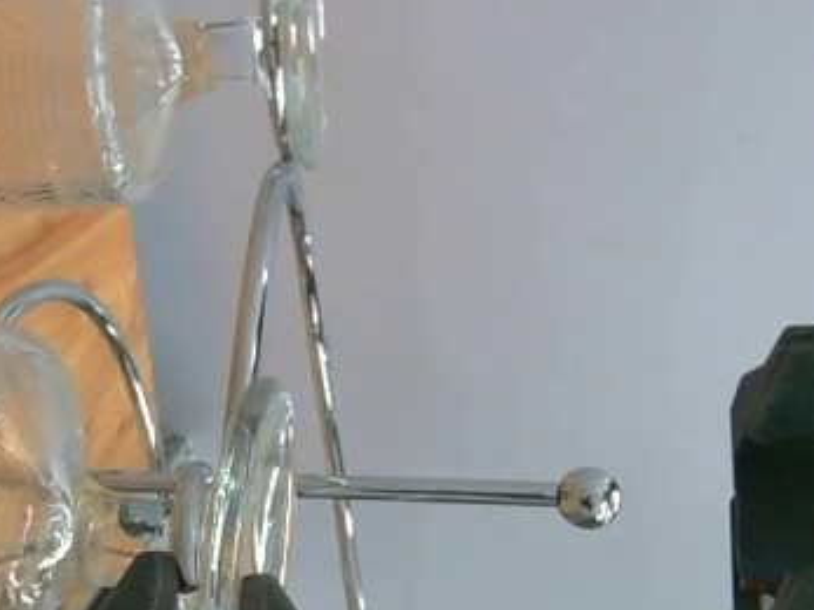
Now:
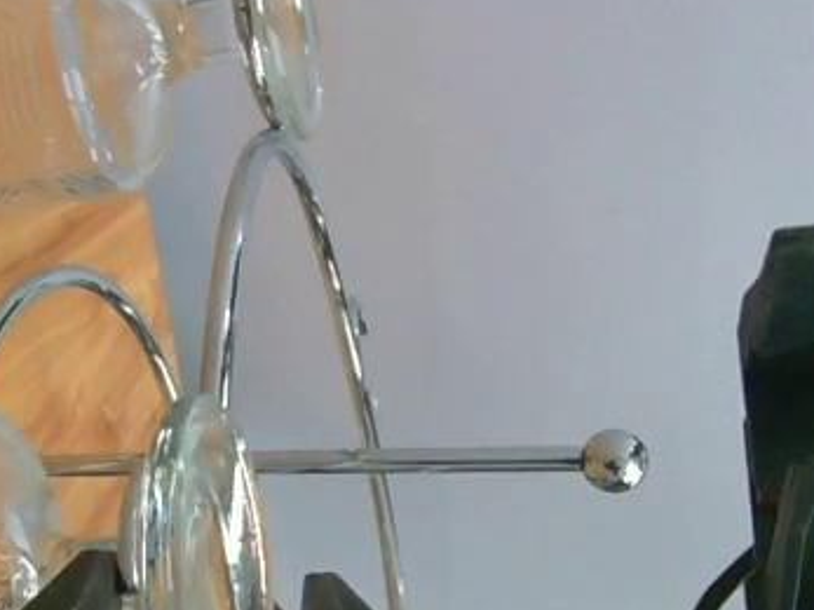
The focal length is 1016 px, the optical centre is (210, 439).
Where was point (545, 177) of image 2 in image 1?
[530, 204]
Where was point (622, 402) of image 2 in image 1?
[598, 441]
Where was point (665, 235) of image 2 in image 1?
[646, 270]
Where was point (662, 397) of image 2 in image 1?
[635, 430]
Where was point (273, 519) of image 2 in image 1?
hidden
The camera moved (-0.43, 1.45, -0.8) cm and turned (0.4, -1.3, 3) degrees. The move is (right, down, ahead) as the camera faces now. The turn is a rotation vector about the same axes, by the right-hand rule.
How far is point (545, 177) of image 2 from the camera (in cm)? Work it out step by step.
Match in image 1: (530, 204)
Lens distortion: small
Without the rotation = (530, 204) rotated by (-0.4, 1.3, -3) degrees = (542, 193)
Disparity in y = 193 - 177 = 16 px
Pixels from centre = 193 - 439 = -246 px
Depth = (focal length · move down - pixels from centre · move ahead) / disparity = (1016 · 1.45 - (-246) · (-0.8)) / 16 = (1473.2 - 196.8) / 16 = 1276.4 / 16 = 79.8 cm
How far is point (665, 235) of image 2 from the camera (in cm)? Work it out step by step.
Match in image 1: (646, 270)
Lens distortion: small
Without the rotation = (646, 270) rotated by (-0.4, 1.3, -3) degrees = (664, 252)
Disparity in y = 252 - 235 = 17 px
Pixels from centre = 252 - 439 = -187 px
Depth = (focal length · move down - pixels from centre · move ahead) / disparity = (1016 · 1.45 - (-187) · (-0.8)) / 17 = (1473.2 - 149.6) / 17 = 1323.6 / 17 = 77.9 cm
